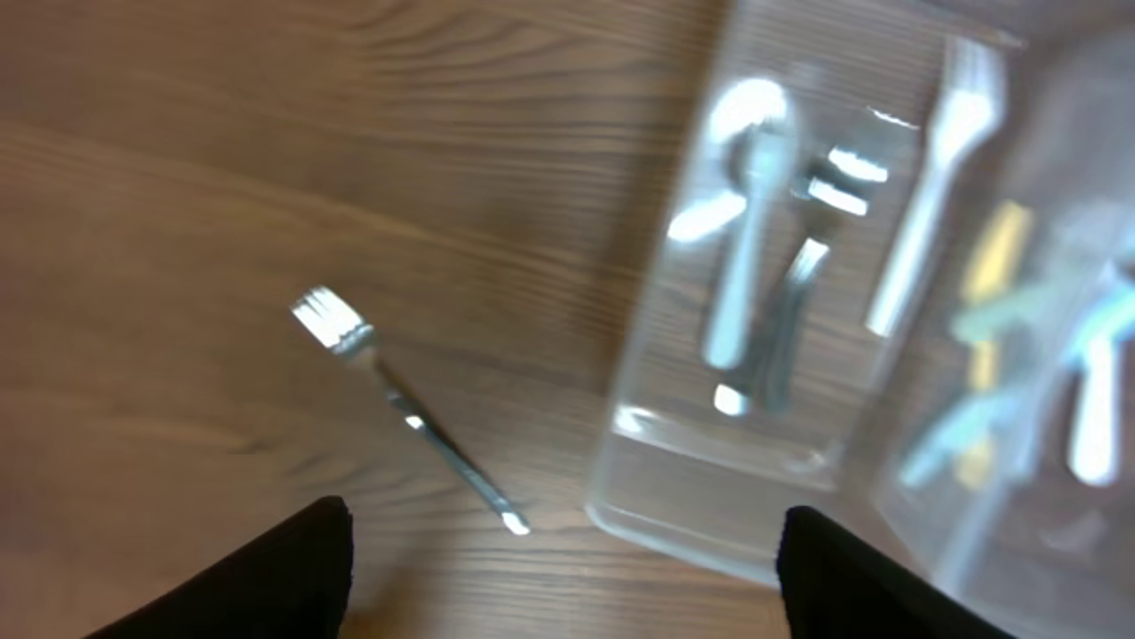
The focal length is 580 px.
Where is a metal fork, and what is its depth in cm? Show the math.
Pixel: (967, 118)
Edges: (907, 308), (986, 46)
Apparent size = sqrt((986 - 907)^2 + (308 - 46)^2) = 274 px
Real size: about 15.3 cm
Distance = focal length * real size / apparent size = 580 * 15.3 / 274 = 32.4 cm
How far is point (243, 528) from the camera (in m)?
0.386
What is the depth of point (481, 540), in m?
0.387
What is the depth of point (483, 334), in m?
0.359
